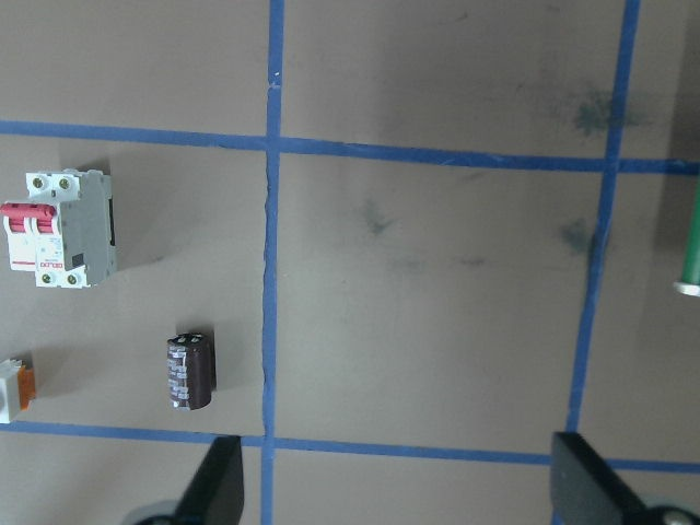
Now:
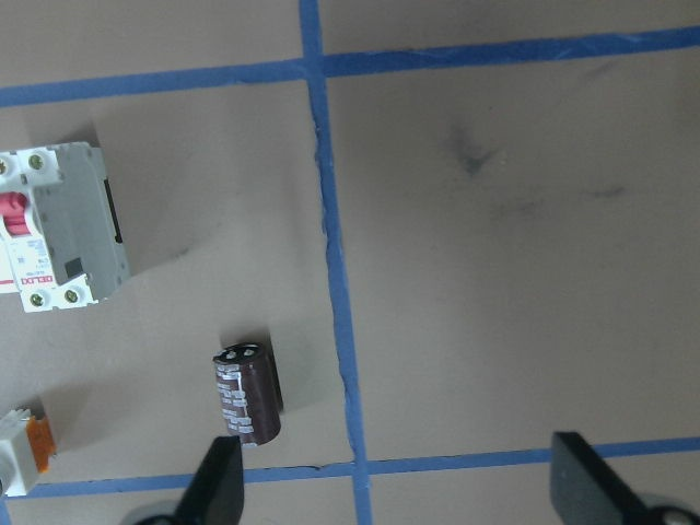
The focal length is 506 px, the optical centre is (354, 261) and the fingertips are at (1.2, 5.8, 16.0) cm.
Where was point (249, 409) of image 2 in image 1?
[188, 381]
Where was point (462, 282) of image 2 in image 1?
[360, 311]
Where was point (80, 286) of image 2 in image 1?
[79, 273]
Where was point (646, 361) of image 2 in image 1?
[491, 389]
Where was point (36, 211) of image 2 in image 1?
[60, 219]
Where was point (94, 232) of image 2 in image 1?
[96, 236]
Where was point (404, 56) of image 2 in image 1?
[336, 146]
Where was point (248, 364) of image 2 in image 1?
[193, 348]
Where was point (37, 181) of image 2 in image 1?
[63, 197]
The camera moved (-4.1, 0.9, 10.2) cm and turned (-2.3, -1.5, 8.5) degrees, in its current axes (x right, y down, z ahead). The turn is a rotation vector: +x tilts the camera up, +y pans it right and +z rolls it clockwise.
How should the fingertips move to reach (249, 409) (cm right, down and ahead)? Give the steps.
In image 1: (188, 381)
Lens distortion: small
With the camera's turn undone = (188, 381) rotated by (2.3, 1.5, -8.5) degrees = (222, 381)
Shift in y = 381 - 409 = -28 px
Pixels from centre = 381 - 261 = 120 px
Depth = (focal length · move down - pixels from centre · move ahead) / shift = (506 · 0.9 - 120 · 10.2) / (-28) = (455.4 - 1224) / (-28) = -768.6 / (-28) = 27.4 cm
Right of the camera = (x - centre x) · depth / focal length = (249 - 354) · 27.4 / 506 = -5.7 cm
Down from the camera = (y - centre y) · depth / focal length = (409 - 261) · 27.4 / 506 = 8.0 cm
From the fingertips = (right, down, depth) - fingertips = (-5.7, 8.0, 27.4) - (1.2, 5.8, 16.0) = (-6.9, 2.2, 11.4) cm
Between the fingers? no
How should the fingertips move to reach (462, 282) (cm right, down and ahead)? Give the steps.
In image 1: (360, 311)
Lens distortion: small
With the camera's turn undone = (360, 311) rotated by (2.3, 1.5, -8.5) degrees = (379, 288)
Shift in x = 379 - 462 = -83 px
Pixels from centre = 379 - 354 = 25 px
Depth = (focal length · move right - pixels from centre · move ahead) / shift = (506 · (-4.1) - 25 · 10.2) / (-83) = (-2074.6 - 255) / (-83) = -2329.6 / (-83) = 28.1 cm
Right of the camera = (x - centre x) · depth / focal length = (462 - 354) · 28.1 / 506 = 6.0 cm
Down from the camera = (y - centre y) · depth / focal length = (282 - 261) · 28.1 / 506 = 1.2 cm
From the fingertips = (right, down, depth) - fingertips = (6.0, 1.2, 28.1) - (1.2, 5.8, 16.0) = (4.8, -4.6, 12.1) cm
Between the fingers? no
